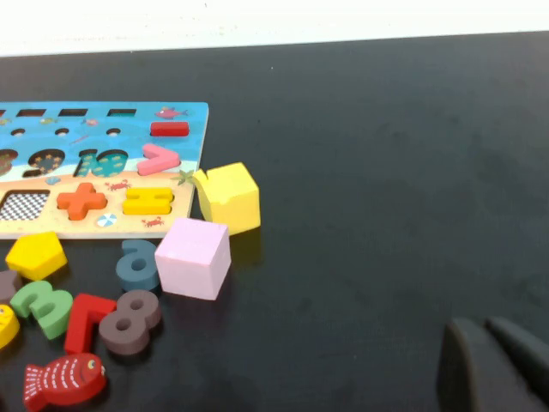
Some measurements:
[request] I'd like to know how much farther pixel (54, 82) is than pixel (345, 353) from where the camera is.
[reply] 0.157 m
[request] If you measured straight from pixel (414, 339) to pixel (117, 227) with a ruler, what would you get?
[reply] 0.159 m
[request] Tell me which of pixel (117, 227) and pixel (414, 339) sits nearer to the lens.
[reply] pixel (414, 339)
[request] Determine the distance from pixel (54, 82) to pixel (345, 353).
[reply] 0.291 m
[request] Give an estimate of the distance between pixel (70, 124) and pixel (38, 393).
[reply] 0.201 m
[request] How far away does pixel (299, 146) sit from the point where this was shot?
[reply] 0.336 m
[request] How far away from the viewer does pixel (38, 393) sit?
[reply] 0.201 m
